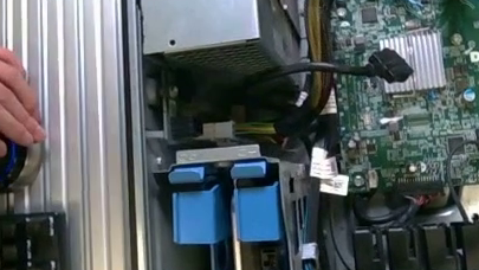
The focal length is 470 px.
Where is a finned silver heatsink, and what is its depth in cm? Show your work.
Location: (420, 49)
Endpoints: (409, 33), (416, 90)
Apparent size = √((416 - 409)² + (90 - 33)²) = 57 px
Actual size ≈ 4.3 cm
Depth = focal length × actual size / apparent size = 470 × 4.3 / 57 = 35.5 cm
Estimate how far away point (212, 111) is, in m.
0.310
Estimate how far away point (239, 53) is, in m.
0.250
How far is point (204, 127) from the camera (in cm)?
28.8
